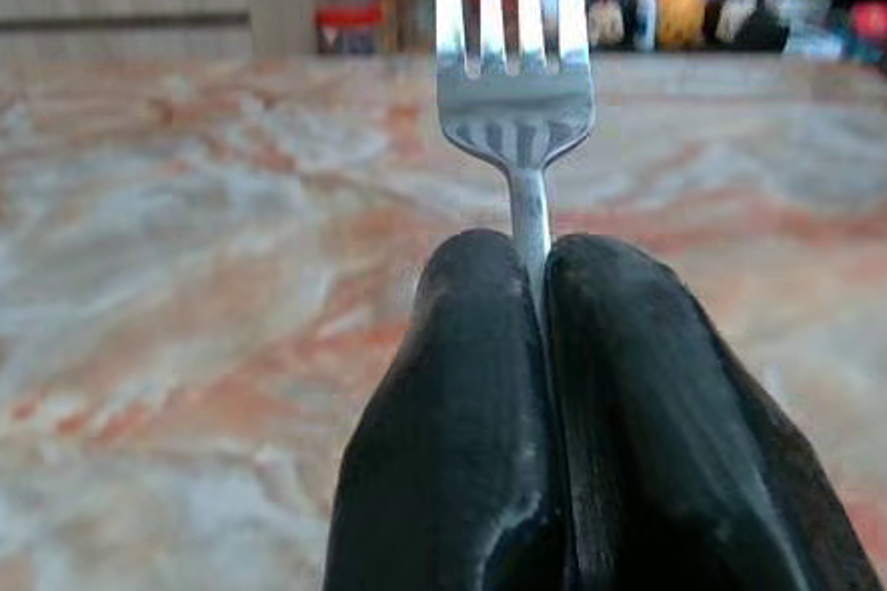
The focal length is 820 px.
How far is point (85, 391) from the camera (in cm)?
30.4
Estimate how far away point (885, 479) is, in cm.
24.5
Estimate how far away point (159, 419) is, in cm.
28.7
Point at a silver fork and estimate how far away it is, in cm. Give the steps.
Location: (519, 119)
Edges: (437, 99), (591, 85)
Size in the image = sqrt((591 - 437)^2 + (99 - 85)^2) = 155 px
True size: about 2.3 cm
Depth = focal length * true size / size in the image = 820 * 2.3 / 155 = 12.2 cm
